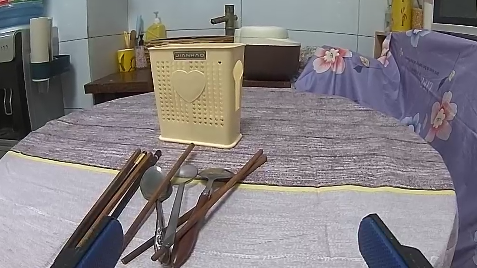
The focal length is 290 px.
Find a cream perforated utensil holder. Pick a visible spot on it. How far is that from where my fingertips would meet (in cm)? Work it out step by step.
Where the fingertips would meet: pixel (243, 215), depth ≈ 12.9 cm
Cream perforated utensil holder: pixel (198, 79), depth ≈ 42.1 cm
Forward = object depth - fingertip depth = 42.1 - 12.9 = 29.2 cm
Right of the fingertips ≈ -6.3 cm
Down from the fingertips ≈ -11.7 cm
Distance = √(forward² + right² + down²) = √(29.2² + (-6.3)² + (-11.7)²) = 32.1 cm
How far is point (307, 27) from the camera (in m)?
1.359
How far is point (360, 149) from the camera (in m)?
0.430
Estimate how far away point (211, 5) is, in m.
1.343
